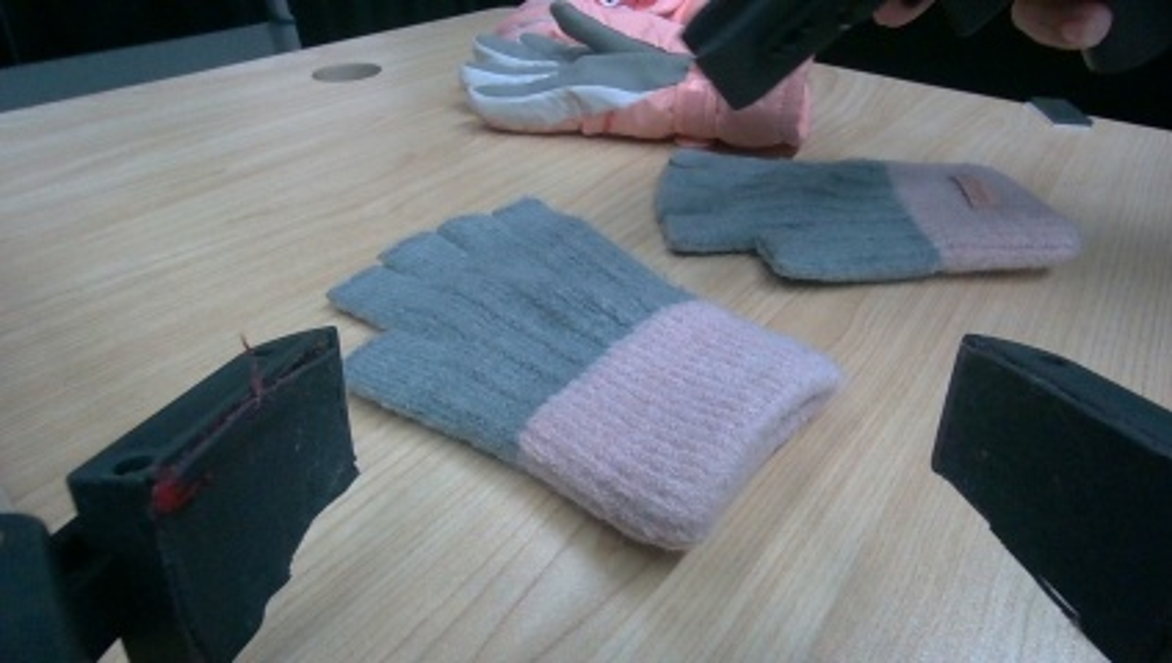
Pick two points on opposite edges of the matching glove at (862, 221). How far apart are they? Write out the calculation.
Actual size ≈ 16.5 cm
Edges: (655, 211), (1080, 233)
Apparent size = √((1080 − 655)² + (233 − 211)²) = 426 px
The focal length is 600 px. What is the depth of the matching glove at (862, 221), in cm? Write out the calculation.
Depth = focal length × actual size / apparent size = 600 × 16.5 / 426 = 23.2 cm
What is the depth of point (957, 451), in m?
0.086
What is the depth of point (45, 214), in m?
0.269
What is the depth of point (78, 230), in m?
0.257
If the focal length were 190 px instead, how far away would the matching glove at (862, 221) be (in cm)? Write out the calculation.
Depth = focal length × actual size / apparent size = 190 × 16.5 / 426 = 7.4 cm
